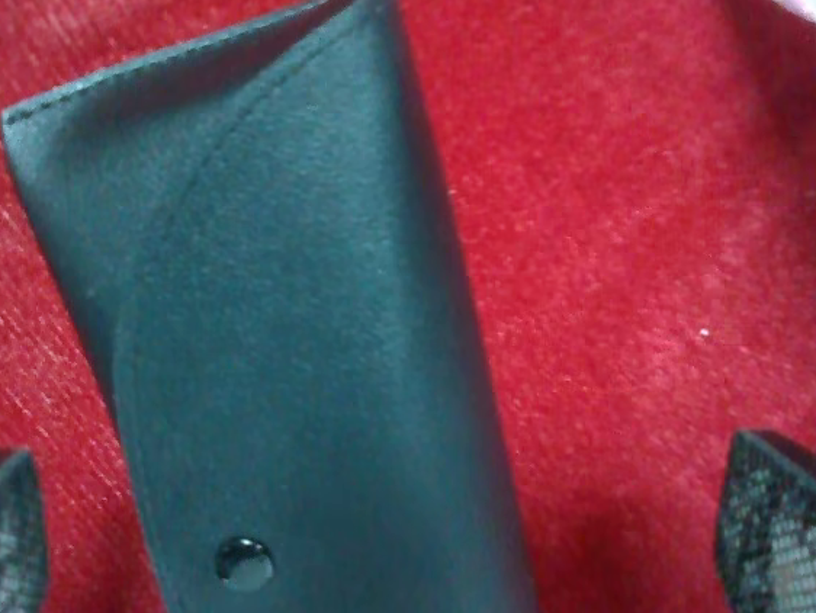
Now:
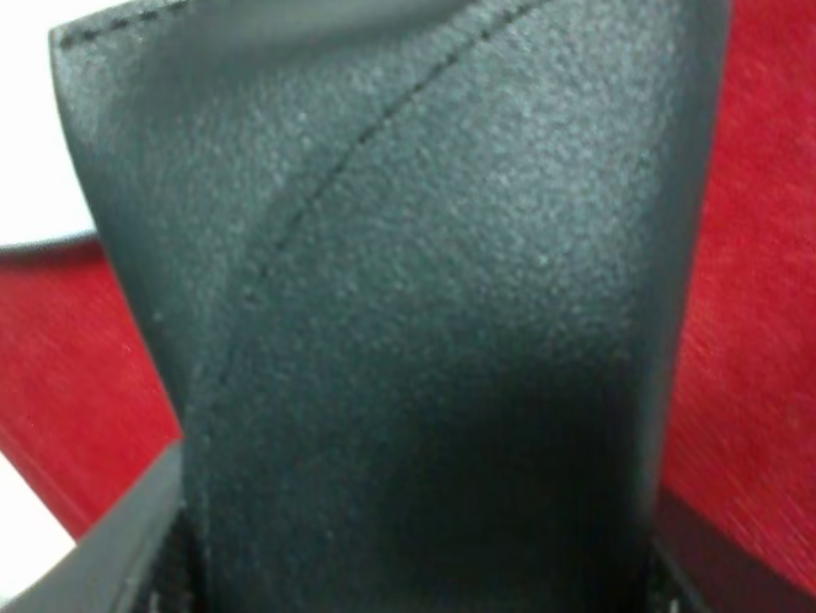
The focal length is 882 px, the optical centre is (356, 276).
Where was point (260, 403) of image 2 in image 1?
moved
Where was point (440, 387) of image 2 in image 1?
moved
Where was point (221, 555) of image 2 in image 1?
moved
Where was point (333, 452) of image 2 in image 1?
moved
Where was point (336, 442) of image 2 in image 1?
moved
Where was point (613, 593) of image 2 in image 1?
out of view
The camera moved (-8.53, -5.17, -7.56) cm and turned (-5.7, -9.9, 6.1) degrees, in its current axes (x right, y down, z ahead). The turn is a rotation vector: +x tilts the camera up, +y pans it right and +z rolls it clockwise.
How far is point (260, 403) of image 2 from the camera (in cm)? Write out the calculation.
In image 1: it moved, so can't triangulate
Estimated depth ≈ 8.1 cm
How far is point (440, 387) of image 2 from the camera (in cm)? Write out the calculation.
In image 1: it moved, so can't triangulate
Estimated depth ≈ 7.9 cm
